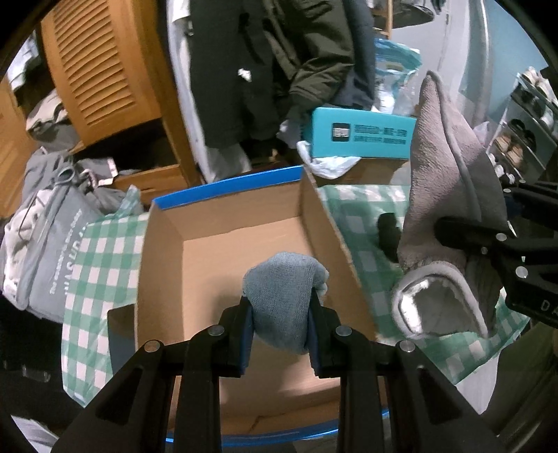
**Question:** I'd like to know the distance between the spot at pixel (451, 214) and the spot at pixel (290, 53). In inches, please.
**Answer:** 23.6 inches

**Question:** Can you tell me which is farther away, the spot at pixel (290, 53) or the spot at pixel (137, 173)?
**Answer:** the spot at pixel (137, 173)

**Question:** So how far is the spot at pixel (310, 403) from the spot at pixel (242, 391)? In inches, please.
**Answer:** 3.5 inches

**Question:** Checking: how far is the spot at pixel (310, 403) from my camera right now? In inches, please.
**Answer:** 8.3 inches

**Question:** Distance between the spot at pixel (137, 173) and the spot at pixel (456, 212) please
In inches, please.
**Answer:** 40.5 inches

